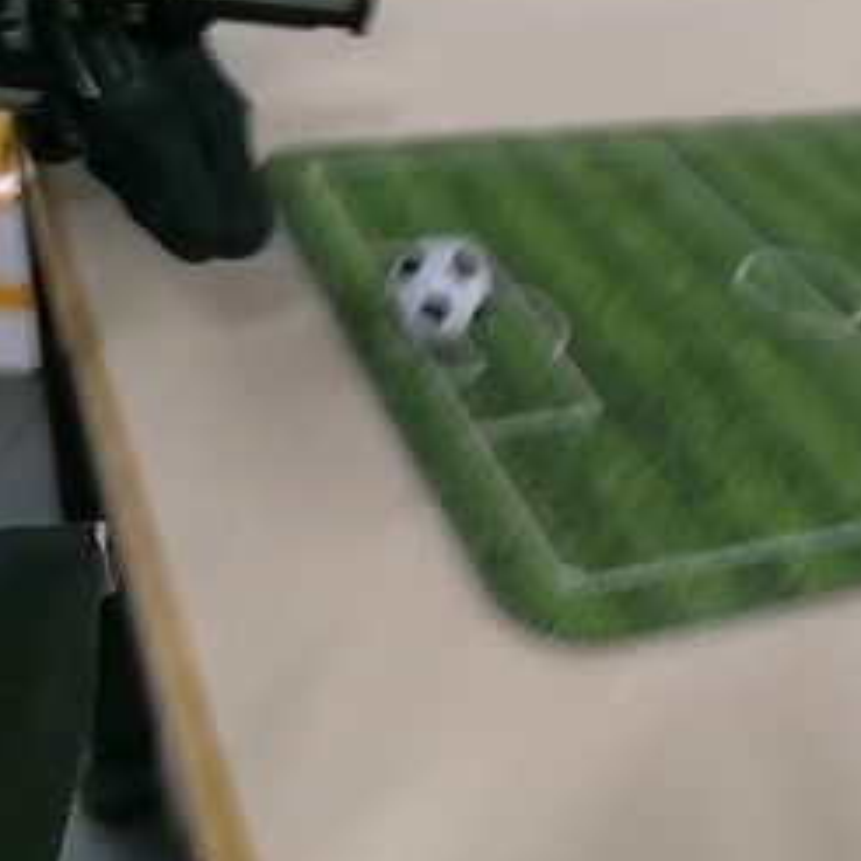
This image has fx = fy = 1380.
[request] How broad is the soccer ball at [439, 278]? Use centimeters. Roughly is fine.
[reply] Around 2 centimeters across.
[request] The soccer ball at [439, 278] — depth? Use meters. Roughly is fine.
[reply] About 0.31 meters from the camera.
